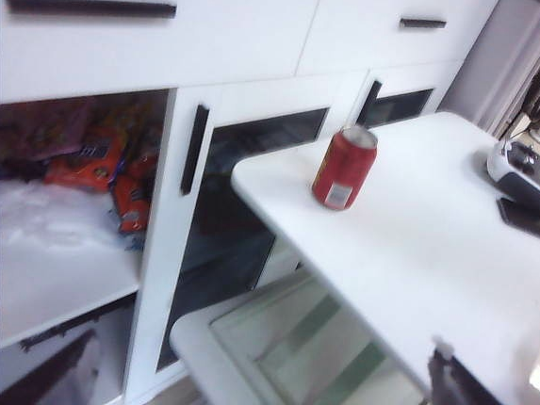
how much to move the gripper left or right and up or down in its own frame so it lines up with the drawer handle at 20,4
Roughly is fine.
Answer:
22cm left and 4cm up
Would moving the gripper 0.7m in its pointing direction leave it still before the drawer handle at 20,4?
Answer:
No
